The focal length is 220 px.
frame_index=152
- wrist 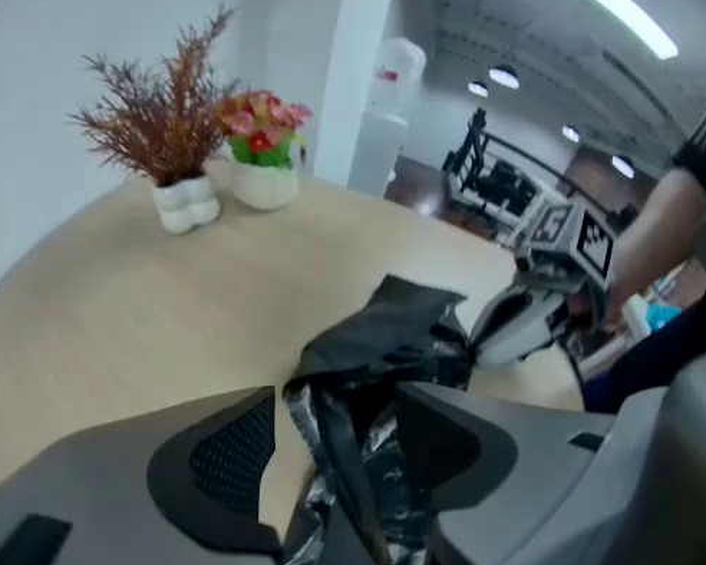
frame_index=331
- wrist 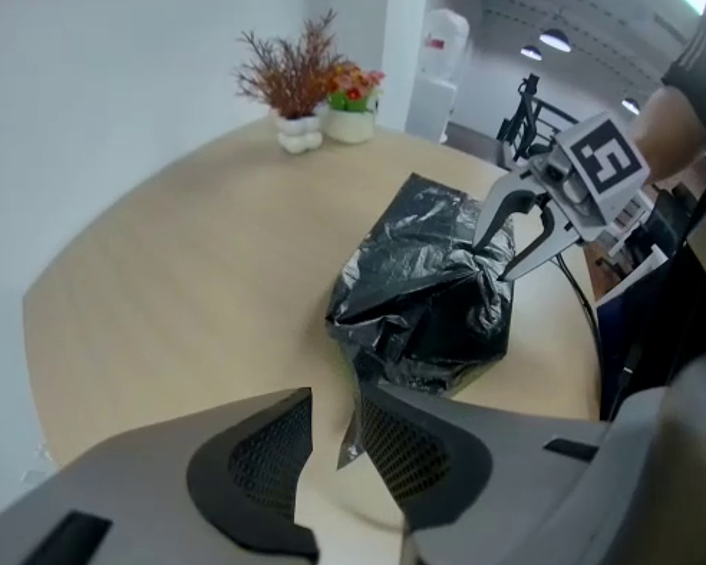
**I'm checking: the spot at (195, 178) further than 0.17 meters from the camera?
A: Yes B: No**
A: Yes

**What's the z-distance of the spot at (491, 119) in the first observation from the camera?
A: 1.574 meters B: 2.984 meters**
B: 2.984 meters

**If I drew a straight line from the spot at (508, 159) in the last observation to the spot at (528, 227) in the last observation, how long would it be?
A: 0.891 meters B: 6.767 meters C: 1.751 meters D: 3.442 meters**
D: 3.442 meters

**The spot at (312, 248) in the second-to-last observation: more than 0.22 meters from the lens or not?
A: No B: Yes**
B: Yes

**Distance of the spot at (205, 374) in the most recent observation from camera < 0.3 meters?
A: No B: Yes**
B: Yes

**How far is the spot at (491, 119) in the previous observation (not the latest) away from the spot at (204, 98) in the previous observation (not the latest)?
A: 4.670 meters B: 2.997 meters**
A: 4.670 meters

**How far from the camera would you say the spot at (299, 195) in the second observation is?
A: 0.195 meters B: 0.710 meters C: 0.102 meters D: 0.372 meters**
D: 0.372 meters

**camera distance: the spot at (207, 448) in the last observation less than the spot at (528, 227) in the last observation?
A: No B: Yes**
B: Yes

